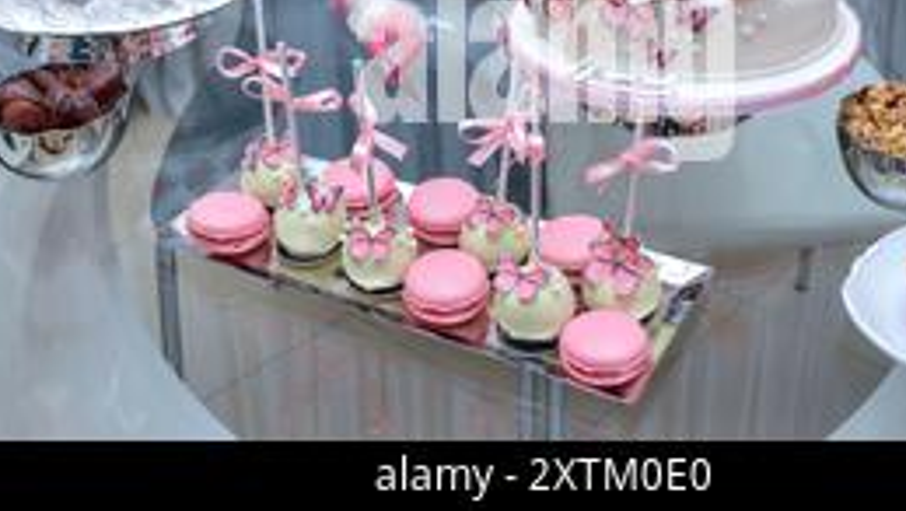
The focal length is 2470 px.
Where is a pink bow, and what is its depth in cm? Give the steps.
Position in the image: (288, 96)
Opposite edges: (243, 85), (341, 106)
Size in pixels = √((341 − 243)² + (106 − 85)²) = 100 px
Real size ≈ 6.9 cm
Distance = focal length × real size / size in pixels = 2470 × 6.9 / 100 = 170.4 cm
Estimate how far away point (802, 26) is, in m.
1.742
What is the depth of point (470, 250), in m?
1.613
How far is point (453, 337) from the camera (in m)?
1.557
